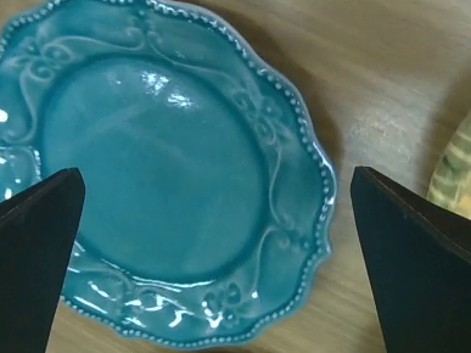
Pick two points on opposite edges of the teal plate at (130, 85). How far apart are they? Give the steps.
Real size ≈ 19.5 cm
Edges: (33, 9), (278, 318)
Size in pixels = sqrt((278 - 33)^2 + (318 - 9)^2) = 394 px
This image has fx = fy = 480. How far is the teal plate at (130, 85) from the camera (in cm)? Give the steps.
Distance from the camera = focal length * real size / size in pixels = 480 * 19.5 / 394 = 23.8 cm
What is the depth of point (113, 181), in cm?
26.7
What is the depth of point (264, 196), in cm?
23.6
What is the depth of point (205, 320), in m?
0.265
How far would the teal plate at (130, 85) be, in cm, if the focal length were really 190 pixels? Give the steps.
Distance from the camera = focal length * real size / size in pixels = 190 * 19.5 / 394 = 9.4 cm
